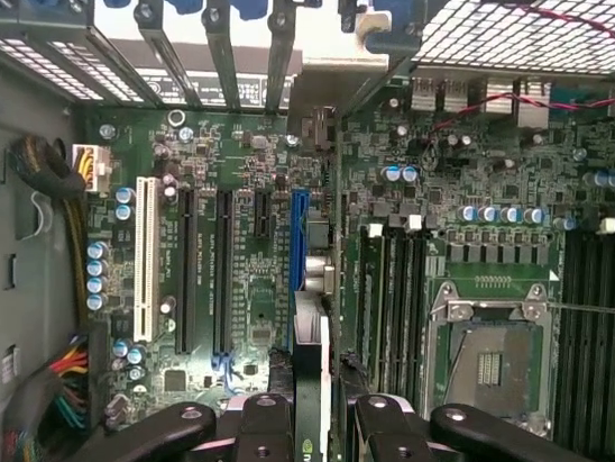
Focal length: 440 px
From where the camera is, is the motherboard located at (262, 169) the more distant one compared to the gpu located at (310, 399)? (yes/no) yes
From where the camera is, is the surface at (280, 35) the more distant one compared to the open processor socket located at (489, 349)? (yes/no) no
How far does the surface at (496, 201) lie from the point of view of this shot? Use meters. 0.261 m
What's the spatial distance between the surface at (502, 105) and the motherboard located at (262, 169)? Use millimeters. 130 mm
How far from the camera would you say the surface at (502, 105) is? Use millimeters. 229 mm
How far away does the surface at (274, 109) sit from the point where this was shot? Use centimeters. 23.5 cm
